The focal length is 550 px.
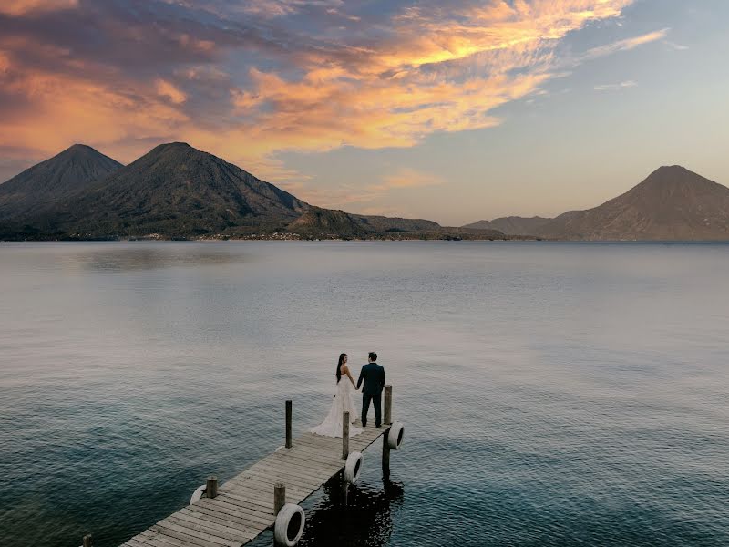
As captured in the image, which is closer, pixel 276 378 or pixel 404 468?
pixel 404 468

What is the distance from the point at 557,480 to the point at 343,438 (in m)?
9.28

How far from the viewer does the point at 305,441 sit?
22538mm

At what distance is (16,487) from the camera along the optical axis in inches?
828

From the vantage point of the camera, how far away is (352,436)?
76.2 ft

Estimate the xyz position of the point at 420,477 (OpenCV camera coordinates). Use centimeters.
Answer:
(237, 866, 2318)

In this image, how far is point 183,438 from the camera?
2675 centimetres

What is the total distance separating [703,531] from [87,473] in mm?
23526

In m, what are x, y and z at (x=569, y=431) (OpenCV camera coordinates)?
(10.90, 8.43, 29.29)

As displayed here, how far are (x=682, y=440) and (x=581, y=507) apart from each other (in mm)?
10767

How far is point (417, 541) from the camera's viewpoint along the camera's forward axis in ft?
59.5

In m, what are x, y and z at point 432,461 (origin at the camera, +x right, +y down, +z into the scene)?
(3.06, 8.54, 24.77)

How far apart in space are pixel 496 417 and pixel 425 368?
12634 millimetres

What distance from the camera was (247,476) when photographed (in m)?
19.1

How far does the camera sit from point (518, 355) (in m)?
50.0

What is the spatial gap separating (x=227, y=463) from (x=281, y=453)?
12.6ft

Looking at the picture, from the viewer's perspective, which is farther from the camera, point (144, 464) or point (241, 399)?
point (241, 399)

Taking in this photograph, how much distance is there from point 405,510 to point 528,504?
476cm

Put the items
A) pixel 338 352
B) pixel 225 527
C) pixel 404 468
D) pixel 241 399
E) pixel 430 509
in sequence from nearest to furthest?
pixel 225 527, pixel 430 509, pixel 404 468, pixel 241 399, pixel 338 352

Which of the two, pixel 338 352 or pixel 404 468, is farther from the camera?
pixel 338 352

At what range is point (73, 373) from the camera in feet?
130

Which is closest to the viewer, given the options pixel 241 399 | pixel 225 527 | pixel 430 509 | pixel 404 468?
pixel 225 527

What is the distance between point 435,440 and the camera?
2746 centimetres
